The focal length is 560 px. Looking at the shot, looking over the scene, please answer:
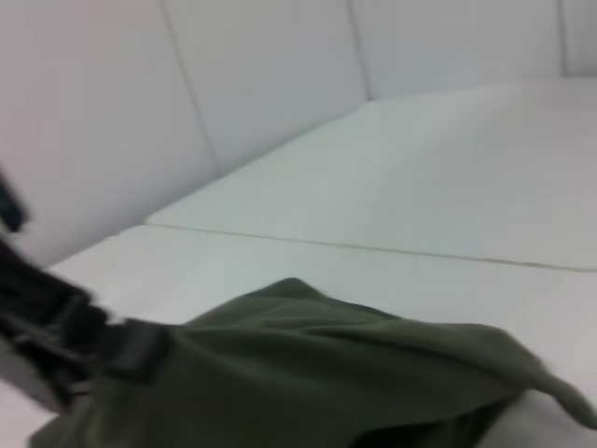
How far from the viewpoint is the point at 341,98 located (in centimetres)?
119.8

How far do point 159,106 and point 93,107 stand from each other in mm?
107

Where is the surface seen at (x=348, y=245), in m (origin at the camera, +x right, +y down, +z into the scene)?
(0.045, 0.020, 0.573)

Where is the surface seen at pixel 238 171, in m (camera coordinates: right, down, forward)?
(-0.119, -0.098, 1.020)

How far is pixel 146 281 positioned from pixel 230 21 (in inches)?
21.77

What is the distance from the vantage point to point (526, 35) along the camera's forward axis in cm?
96.4

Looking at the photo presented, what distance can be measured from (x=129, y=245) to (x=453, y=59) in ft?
2.261

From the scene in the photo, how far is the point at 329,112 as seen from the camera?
1182 millimetres

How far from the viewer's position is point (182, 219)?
833 millimetres

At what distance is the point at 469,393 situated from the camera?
29.8cm

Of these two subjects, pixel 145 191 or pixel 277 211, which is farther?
pixel 145 191

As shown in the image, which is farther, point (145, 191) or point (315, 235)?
point (145, 191)

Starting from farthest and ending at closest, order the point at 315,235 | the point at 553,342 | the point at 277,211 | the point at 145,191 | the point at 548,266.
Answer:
1. the point at 145,191
2. the point at 277,211
3. the point at 315,235
4. the point at 548,266
5. the point at 553,342

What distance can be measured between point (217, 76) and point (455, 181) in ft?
1.688

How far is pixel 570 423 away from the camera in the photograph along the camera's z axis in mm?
288

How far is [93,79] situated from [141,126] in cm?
9.9

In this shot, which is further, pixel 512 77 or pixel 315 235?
pixel 512 77

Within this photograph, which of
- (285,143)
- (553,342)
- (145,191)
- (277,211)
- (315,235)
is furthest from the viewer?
(285,143)

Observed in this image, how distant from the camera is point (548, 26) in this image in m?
0.934

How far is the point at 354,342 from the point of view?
12.15 inches

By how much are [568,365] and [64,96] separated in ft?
2.482

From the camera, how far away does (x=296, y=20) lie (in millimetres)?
1089

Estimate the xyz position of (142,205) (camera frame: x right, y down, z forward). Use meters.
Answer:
(-0.266, -0.032, 0.929)
